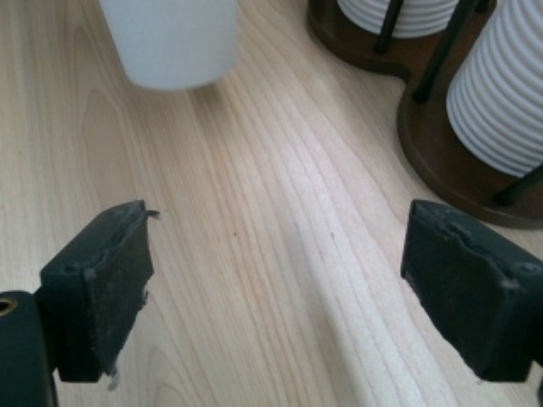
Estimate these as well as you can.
Of the table at pixel <262, 255> and point <2, 97>, nearest the camera position is the table at pixel <262, 255>.
The Euclidean distance from point <206, 270> to the table at pixel <262, 255> measures 2.8 cm.
The distance between the lens and point <426, 273> is 9.1 cm.
